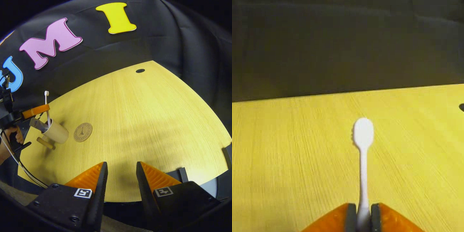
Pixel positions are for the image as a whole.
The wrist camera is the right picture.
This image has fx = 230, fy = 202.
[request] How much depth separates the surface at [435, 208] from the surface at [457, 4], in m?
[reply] It's 0.106 meters farther away.
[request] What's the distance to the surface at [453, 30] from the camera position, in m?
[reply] Approximately 0.458 meters.
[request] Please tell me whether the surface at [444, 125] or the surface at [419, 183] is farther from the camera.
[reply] The surface at [444, 125], it's more distant.
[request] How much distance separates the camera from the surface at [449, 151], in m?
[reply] The surface at [449, 151] sits about 0.399 meters away.
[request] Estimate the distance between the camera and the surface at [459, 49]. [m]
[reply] Its depth is about 0.515 meters.
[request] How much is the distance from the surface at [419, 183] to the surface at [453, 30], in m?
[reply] It comes to 0.393 meters.
